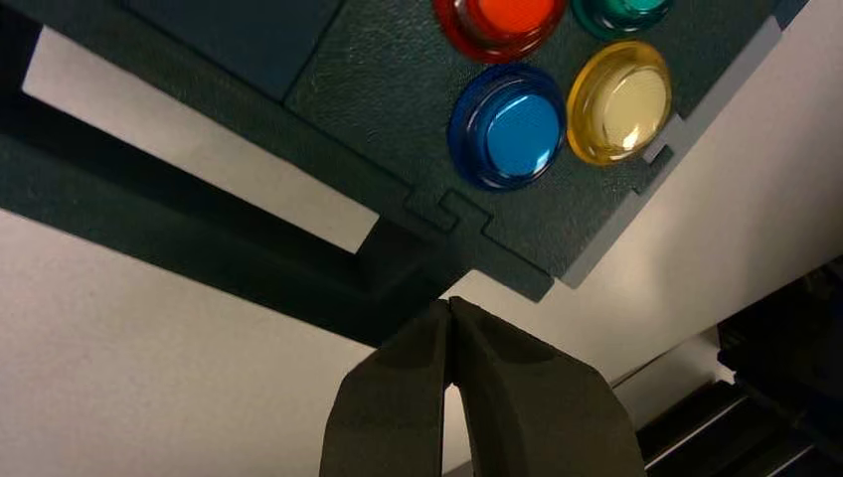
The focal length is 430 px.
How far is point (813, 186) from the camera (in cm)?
30.3
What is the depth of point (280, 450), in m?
0.255
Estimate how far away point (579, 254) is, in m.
0.141
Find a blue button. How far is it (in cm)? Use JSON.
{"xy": [507, 119], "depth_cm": 10.7}
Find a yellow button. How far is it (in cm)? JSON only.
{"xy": [618, 99], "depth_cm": 11.4}
